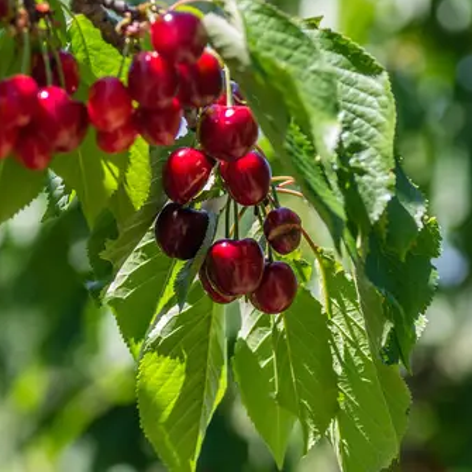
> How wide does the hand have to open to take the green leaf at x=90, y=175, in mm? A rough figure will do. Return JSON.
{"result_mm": 35}
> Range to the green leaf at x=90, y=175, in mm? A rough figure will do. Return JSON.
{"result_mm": 760}
